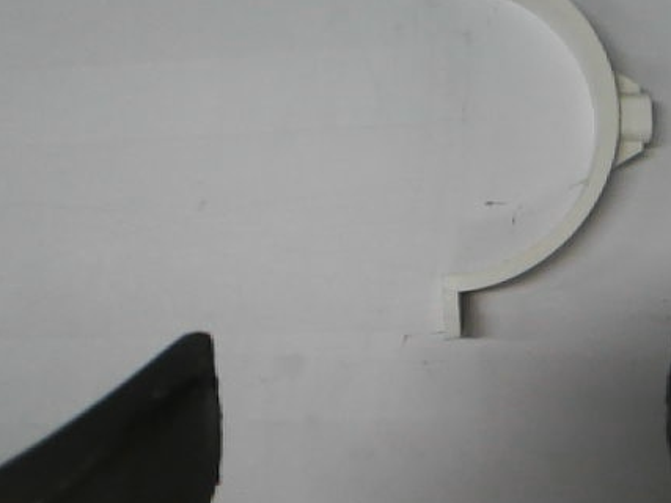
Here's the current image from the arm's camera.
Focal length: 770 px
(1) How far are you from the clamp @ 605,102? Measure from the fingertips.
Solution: Looks like 17.9 centimeters.
